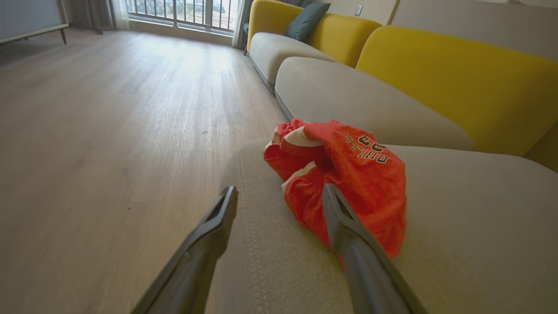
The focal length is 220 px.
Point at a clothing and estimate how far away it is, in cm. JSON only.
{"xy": [349, 174], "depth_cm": 22.2}
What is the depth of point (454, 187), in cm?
38.9
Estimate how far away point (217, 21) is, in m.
3.299
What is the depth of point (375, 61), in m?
1.416
